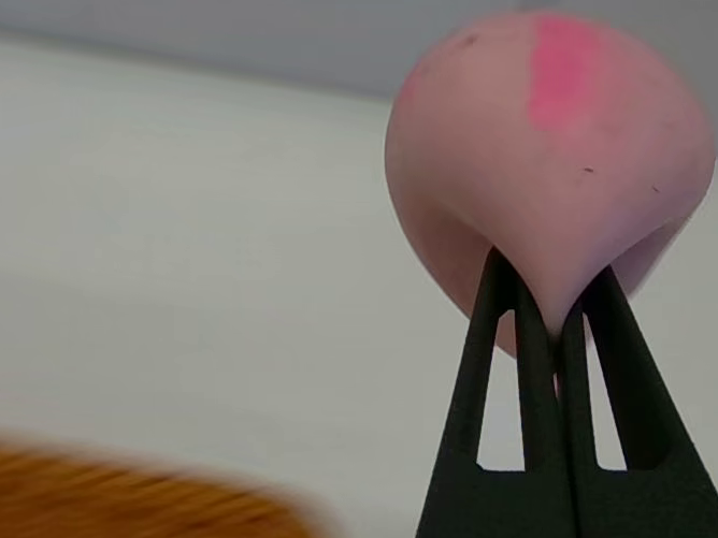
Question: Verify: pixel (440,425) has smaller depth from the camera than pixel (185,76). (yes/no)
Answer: yes

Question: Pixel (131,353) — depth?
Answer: 14 inches

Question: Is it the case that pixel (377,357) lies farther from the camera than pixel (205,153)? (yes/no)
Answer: no

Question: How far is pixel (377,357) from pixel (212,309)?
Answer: 4 inches

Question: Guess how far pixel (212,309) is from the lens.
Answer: 15 inches

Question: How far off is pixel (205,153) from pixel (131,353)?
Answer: 6 inches

